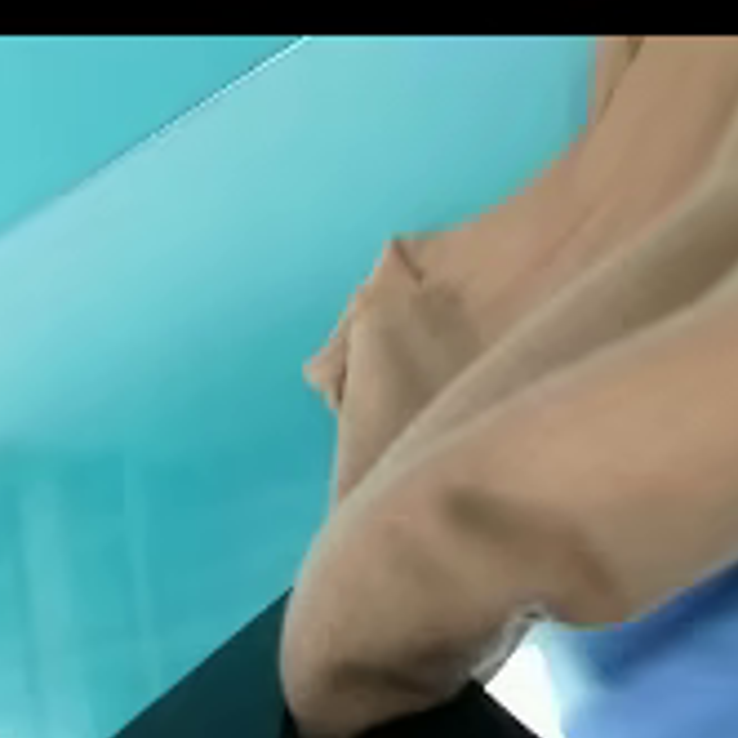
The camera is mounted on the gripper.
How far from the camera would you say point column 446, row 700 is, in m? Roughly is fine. 0.12 metres
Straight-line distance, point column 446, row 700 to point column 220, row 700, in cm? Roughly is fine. 3 centimetres
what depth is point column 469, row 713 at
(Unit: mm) 118 millimetres
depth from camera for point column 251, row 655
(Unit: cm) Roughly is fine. 14 centimetres
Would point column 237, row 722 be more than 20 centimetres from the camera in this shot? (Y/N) N
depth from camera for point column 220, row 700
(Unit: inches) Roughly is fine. 5 inches
